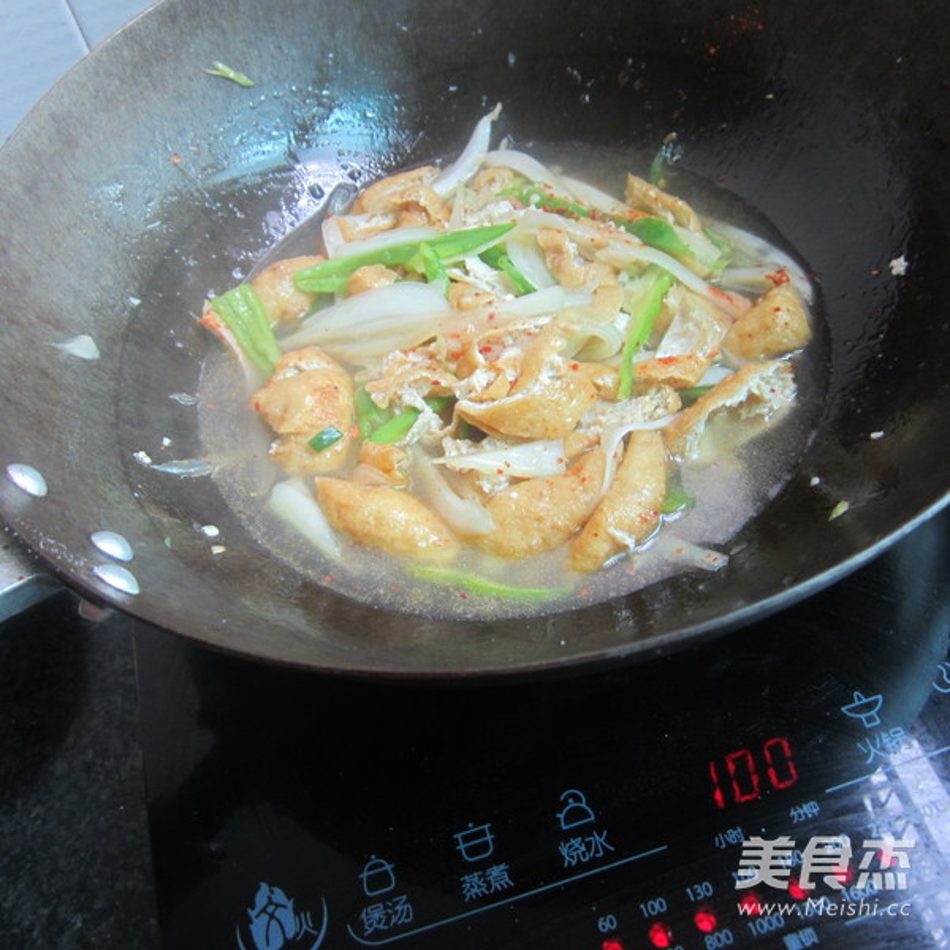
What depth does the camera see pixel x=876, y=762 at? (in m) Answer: 0.295 m
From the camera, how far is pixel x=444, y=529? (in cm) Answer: 35.9 cm
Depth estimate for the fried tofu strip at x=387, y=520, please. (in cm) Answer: 35.3 cm
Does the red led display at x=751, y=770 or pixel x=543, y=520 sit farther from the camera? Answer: Pixel x=543, y=520
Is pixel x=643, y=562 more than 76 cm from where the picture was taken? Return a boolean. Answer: False
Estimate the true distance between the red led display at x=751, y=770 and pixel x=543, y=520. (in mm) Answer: 97 mm
